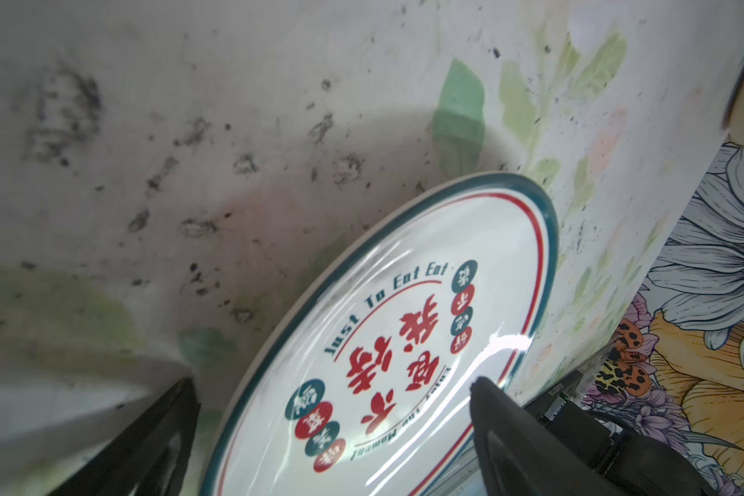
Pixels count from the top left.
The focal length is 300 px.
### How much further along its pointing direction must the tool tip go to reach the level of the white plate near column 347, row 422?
Around 2.8 cm.

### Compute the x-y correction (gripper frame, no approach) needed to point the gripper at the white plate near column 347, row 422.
Right: 0.7 cm, down: 5.5 cm.

